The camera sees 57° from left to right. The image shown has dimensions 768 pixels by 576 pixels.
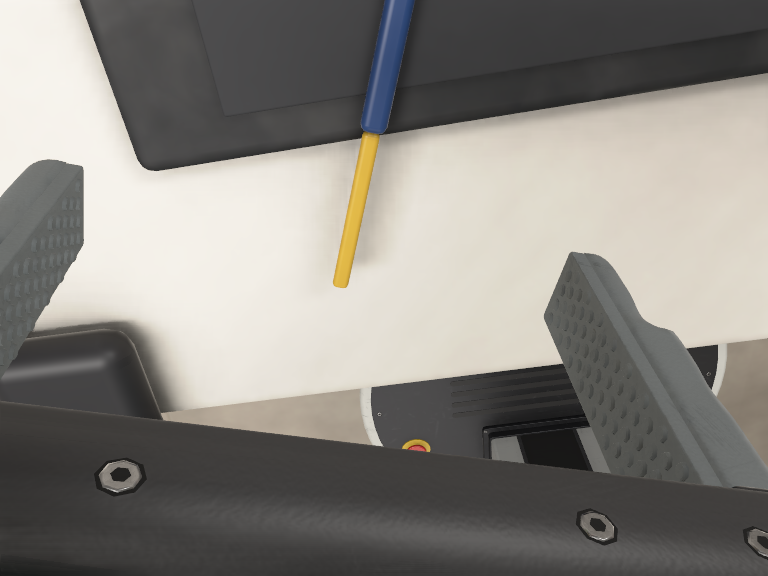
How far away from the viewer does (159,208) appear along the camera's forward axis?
352 millimetres

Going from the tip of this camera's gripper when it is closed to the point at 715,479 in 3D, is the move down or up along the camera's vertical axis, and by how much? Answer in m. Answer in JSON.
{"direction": "down", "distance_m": 0.039}

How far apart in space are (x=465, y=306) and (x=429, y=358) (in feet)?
0.135

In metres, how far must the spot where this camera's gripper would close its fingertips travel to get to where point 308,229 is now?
0.202

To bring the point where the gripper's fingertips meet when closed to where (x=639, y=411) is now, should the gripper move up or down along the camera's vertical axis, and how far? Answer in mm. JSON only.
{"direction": "down", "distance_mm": 32}

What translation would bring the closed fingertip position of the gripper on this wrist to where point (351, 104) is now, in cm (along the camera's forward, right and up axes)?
(14.6, -0.3, 7.2)

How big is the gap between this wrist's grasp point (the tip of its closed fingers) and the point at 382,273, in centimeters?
21.7

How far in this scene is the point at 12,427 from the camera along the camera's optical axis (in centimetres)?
7.1

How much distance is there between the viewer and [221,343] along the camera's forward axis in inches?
15.75

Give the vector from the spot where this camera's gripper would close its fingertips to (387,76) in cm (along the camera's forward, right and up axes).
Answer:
(13.0, 1.3, 7.9)

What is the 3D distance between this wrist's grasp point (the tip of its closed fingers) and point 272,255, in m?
0.212

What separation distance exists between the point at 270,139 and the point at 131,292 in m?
0.125

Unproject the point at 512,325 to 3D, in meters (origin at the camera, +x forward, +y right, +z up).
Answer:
(0.406, 0.074, -0.022)

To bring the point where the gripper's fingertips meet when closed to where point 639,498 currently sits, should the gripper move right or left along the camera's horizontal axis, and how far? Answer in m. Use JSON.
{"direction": "right", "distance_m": 0.042}

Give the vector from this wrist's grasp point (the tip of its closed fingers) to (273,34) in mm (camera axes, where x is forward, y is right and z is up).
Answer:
(125, -34, 95)

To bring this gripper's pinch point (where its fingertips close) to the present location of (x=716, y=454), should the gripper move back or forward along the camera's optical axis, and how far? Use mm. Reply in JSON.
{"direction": "back", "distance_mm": 52}

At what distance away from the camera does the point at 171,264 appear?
1.214ft

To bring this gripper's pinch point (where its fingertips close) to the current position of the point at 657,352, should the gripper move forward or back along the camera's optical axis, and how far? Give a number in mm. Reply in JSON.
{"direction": "back", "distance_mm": 29}

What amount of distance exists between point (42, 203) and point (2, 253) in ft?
0.062

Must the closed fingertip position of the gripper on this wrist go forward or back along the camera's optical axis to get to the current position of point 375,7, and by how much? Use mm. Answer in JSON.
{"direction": "forward", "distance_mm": 122}
